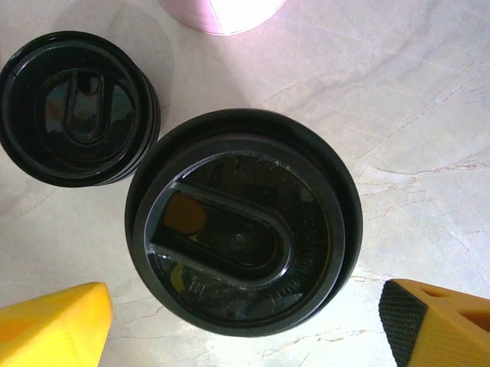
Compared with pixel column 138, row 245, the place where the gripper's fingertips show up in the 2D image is lower.
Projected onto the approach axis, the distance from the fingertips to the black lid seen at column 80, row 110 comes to 12.1 cm.
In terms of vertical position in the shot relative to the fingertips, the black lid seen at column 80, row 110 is further up.
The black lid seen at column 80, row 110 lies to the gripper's left.
